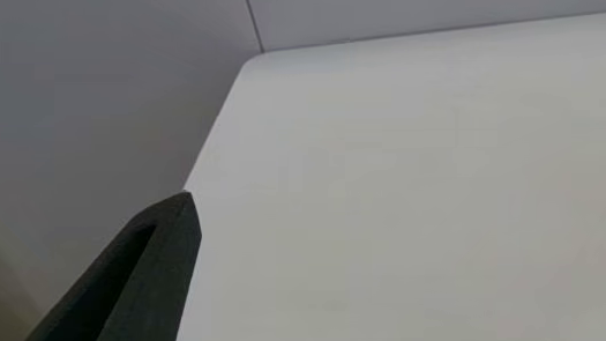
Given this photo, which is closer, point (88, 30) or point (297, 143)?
point (297, 143)

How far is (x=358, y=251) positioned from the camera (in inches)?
19.87

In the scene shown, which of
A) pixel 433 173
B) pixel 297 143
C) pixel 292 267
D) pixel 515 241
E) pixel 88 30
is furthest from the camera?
pixel 88 30

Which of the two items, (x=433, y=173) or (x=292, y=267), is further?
(x=433, y=173)

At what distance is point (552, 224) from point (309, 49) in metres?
0.375

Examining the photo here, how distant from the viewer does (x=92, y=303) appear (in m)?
0.100

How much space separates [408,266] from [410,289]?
0.022m

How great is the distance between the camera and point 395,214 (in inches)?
20.74

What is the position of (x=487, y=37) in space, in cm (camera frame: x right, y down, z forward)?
(18.1, -12.9, 72.2)

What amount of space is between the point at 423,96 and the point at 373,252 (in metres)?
0.206

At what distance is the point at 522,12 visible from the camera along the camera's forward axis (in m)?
0.729

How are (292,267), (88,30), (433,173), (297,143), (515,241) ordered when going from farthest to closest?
(88,30) → (297,143) → (433,173) → (292,267) → (515,241)

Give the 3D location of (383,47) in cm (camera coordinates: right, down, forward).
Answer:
(8.3, -12.0, 75.0)

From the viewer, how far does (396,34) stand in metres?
0.767

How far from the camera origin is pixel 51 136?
914 millimetres

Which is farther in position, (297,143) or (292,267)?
(297,143)

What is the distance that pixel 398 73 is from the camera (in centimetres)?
69.8

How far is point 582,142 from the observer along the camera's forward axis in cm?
54.6

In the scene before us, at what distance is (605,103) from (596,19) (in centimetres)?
16.1

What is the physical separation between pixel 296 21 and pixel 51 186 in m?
0.382

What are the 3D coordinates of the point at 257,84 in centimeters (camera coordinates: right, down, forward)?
(-3.9, -8.0, 74.1)

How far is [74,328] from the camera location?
0.096 metres

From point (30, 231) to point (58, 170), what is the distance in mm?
117
